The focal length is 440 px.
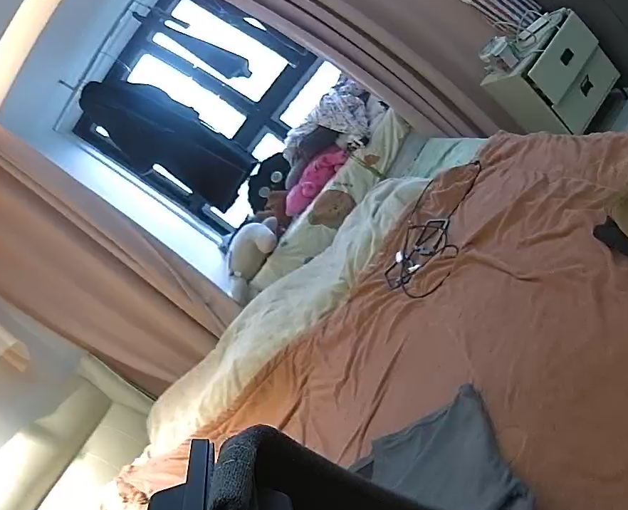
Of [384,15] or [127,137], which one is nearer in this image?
[384,15]

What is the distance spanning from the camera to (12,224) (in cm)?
183.0

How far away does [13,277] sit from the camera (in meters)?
1.921

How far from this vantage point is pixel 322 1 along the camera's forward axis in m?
1.505

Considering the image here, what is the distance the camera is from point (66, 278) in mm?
1947

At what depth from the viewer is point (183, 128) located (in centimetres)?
226.2

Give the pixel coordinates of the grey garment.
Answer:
(446, 466)

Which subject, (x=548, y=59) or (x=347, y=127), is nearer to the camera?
(x=548, y=59)

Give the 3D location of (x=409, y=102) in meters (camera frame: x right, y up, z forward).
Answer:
(0.376, 0.576, 1.617)

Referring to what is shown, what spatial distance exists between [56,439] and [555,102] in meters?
2.312

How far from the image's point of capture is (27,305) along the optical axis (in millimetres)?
1964

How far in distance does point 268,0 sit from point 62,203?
1.232 metres

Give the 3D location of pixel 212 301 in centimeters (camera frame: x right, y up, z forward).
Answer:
(-43.5, -19.9, 190.9)

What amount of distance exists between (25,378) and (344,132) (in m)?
1.844

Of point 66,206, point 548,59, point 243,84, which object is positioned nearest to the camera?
point 548,59

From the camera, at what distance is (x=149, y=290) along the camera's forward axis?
1.934m

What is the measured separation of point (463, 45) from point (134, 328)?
6.247ft

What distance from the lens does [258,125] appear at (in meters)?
2.539

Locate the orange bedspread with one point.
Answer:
(545,343)
